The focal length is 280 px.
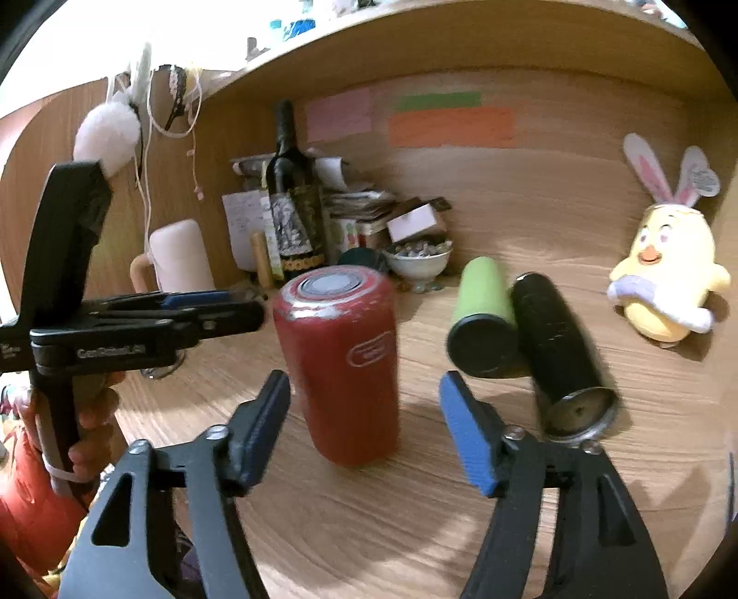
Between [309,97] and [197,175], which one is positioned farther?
[309,97]

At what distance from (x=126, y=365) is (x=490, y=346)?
250 mm

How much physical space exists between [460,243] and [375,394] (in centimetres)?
38.7

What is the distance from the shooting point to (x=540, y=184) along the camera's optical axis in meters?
0.339

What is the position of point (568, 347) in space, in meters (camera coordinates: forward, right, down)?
(0.171, 0.153, 0.030)

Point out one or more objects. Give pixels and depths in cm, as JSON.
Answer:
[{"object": "wooden desk", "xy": [369, 516], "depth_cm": 14.2}, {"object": "green cup", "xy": [482, 318], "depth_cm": 21.8}, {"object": "black cup", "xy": [562, 355], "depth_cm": 16.8}, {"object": "red cup", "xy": [343, 364], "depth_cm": 12.2}]

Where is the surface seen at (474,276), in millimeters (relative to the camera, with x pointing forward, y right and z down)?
(303, 125, -34)

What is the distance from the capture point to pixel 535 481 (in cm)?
5.1

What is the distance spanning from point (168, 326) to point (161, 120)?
432 millimetres

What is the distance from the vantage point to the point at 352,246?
1.392ft

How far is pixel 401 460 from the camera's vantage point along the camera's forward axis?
17.9cm

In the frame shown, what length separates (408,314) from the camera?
362 mm

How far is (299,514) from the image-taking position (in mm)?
144

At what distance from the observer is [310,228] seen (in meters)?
0.378

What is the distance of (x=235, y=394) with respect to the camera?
0.254 metres

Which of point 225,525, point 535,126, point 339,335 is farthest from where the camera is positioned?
point 535,126

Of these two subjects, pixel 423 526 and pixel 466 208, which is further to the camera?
pixel 466 208

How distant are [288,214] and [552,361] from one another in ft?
1.125
